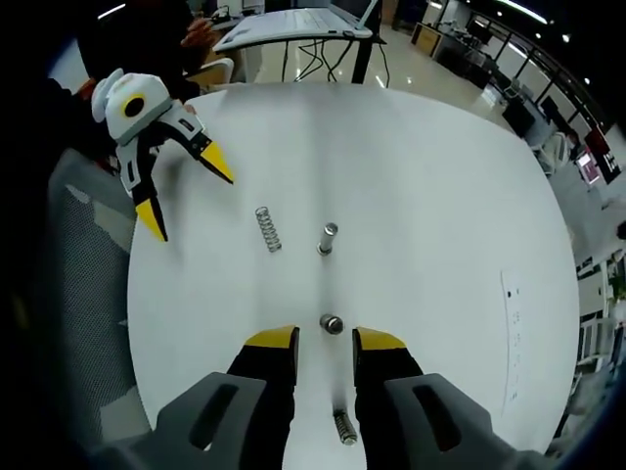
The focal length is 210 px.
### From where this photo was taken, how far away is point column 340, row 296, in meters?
0.215 m

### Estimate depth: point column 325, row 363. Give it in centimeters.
18.9 cm

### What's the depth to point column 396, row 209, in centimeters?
25.9 cm

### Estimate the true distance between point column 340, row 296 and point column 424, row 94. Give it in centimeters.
279.5 cm

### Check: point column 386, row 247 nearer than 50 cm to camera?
yes

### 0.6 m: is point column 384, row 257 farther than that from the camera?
no

